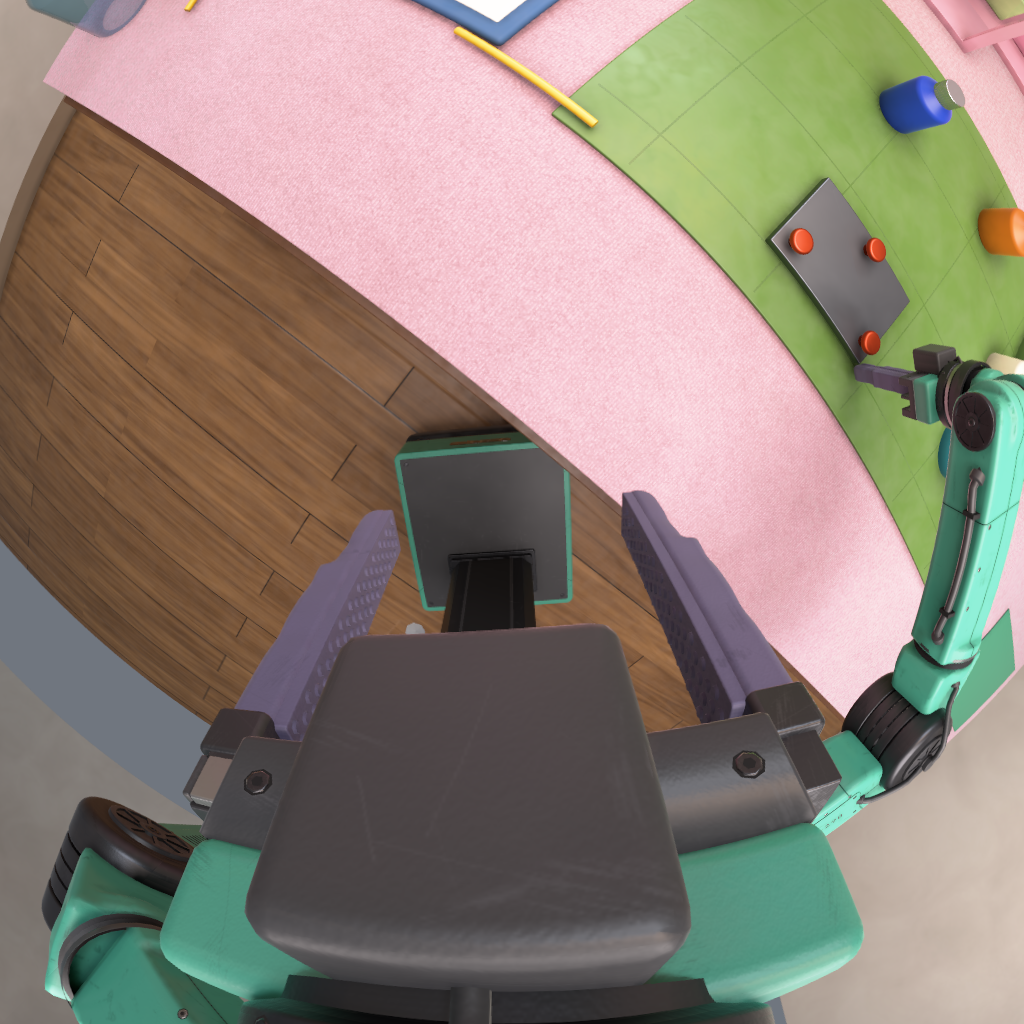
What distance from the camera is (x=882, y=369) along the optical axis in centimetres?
38.3

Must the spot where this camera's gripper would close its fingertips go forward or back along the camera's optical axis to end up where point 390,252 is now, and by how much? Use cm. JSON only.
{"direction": "forward", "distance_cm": 23.6}

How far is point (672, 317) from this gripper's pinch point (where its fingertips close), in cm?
36.7

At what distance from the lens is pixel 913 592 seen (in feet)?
1.913

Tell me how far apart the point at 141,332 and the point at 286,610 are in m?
1.078

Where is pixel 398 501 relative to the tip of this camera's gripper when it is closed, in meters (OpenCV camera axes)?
(-0.329, -0.034, 1.189)

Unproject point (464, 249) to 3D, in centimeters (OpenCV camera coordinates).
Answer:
(-4.5, -25.1, 40.5)

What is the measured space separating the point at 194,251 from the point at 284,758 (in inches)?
60.48

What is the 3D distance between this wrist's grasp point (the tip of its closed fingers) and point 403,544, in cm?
129.5

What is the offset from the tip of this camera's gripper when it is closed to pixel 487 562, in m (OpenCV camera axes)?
(-0.057, 0.116, 0.955)

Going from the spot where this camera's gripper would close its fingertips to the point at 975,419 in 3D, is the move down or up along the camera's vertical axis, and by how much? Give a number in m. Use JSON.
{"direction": "up", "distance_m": 0.065}

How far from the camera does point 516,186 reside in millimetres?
378

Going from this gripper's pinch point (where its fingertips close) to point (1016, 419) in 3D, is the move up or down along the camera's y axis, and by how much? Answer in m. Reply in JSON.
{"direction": "up", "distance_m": 0.064}

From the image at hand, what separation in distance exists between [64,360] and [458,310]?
1753mm

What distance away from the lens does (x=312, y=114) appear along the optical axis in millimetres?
334

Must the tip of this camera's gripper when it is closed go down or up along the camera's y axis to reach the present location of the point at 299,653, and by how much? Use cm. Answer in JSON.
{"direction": "down", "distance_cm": 2.8}

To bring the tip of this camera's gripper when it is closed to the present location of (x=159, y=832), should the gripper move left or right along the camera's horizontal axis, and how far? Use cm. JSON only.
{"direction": "left", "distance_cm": 19.3}

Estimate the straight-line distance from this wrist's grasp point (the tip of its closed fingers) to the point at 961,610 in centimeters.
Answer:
34.8

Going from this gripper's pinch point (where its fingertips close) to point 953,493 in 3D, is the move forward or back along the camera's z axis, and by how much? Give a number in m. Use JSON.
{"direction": "forward", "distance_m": 0.071}

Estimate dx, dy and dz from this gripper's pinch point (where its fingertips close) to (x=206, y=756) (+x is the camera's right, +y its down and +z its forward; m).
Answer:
(-0.054, 0.041, -0.103)
